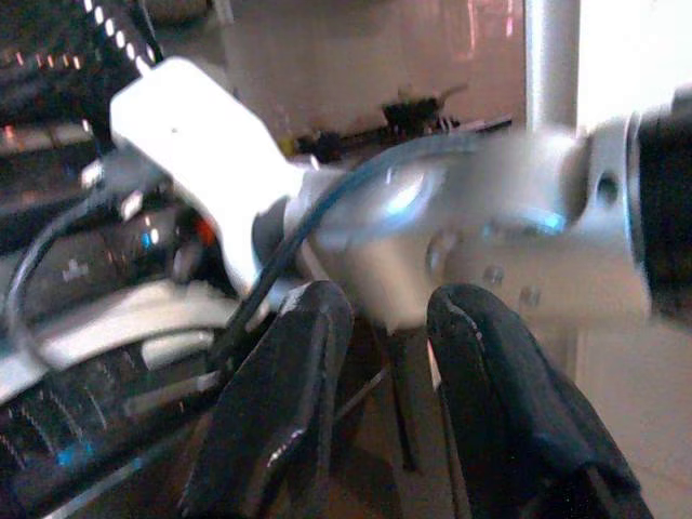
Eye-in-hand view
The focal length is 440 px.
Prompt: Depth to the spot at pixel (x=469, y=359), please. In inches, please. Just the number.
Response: 3

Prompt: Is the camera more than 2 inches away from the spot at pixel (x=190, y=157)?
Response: yes

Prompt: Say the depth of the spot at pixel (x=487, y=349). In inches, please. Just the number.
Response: 3

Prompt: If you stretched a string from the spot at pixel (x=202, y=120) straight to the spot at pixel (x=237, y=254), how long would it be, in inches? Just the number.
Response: 2

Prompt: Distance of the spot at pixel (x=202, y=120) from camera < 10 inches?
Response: yes

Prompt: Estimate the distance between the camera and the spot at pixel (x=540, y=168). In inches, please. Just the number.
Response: 4

